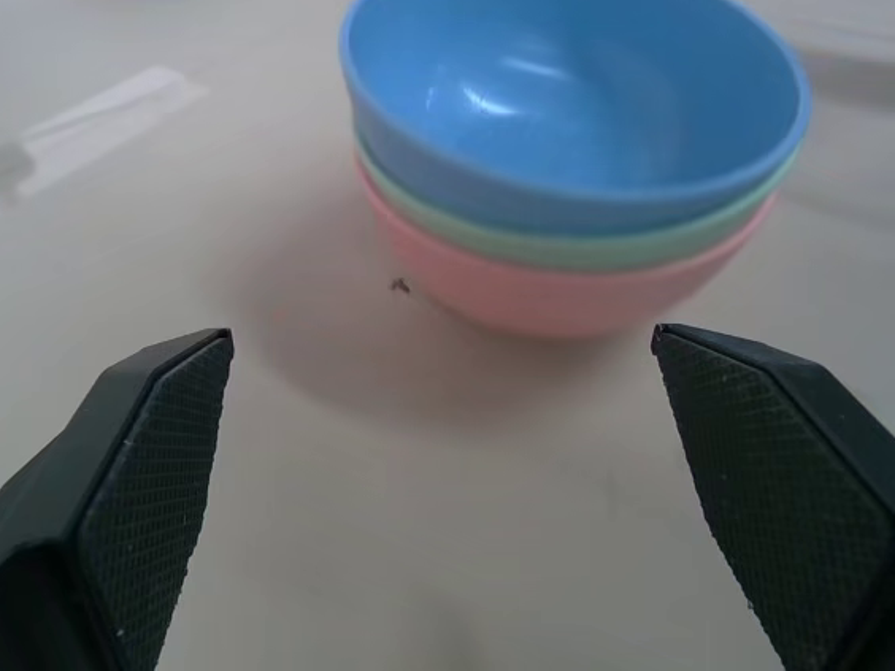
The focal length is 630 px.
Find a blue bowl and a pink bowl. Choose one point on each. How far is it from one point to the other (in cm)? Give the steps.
Blue bowl: pixel (560, 86), depth: about 26.0 cm
Pink bowl: pixel (548, 291), depth: about 17.1 cm
Difference in the image plane: about 9.1 cm
Depth difference = 26.0 - 17.1 = 8.9 cm
Total distance = sqrt(difference in the image plane^2 + depth difference^2) = sqrt(9.1^2 + 8.9^2) = 12.7 cm
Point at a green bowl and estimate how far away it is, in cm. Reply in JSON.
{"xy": [578, 237], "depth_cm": 15.8}
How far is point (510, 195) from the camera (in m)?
0.154
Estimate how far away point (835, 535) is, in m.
0.062
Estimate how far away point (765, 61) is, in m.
0.201
